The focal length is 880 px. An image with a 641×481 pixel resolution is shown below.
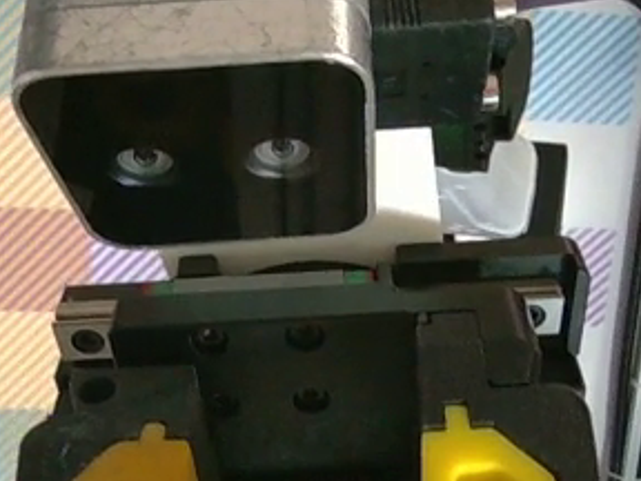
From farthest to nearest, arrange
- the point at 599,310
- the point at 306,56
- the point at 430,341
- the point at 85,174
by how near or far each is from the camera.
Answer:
1. the point at 599,310
2. the point at 430,341
3. the point at 85,174
4. the point at 306,56

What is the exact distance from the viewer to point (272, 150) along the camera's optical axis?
0.12 meters

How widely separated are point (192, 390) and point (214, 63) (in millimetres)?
64

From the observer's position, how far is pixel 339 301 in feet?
0.49

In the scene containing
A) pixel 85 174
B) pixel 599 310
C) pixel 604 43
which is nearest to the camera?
pixel 85 174

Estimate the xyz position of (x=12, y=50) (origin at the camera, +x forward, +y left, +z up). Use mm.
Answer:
(682, 236, 146)

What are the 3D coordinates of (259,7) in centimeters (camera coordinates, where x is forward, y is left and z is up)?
(10.1, 0.7, 2.6)

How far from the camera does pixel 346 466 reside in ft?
0.53

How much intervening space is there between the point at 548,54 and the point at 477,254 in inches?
22.73

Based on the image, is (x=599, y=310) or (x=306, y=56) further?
(x=599, y=310)

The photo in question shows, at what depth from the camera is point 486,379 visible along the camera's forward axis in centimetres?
13.5

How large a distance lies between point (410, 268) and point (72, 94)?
77 mm

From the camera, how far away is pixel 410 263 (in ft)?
0.53

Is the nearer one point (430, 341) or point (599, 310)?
point (430, 341)

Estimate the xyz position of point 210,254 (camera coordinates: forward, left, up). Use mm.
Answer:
(179, 22, -3)

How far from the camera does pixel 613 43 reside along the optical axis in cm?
69.7

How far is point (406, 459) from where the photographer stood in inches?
6.36

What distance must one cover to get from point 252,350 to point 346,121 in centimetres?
5.2

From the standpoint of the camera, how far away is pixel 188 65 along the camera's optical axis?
0.329 ft

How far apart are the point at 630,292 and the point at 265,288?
649mm

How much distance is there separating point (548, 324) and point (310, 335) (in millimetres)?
44

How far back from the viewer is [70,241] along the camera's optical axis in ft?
2.38

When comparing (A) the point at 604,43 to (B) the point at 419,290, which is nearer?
(B) the point at 419,290
